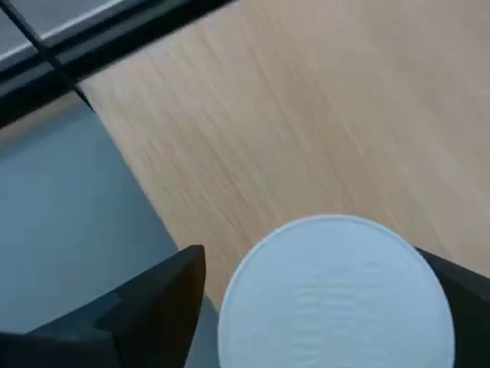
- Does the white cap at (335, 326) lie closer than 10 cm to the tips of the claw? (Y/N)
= Y
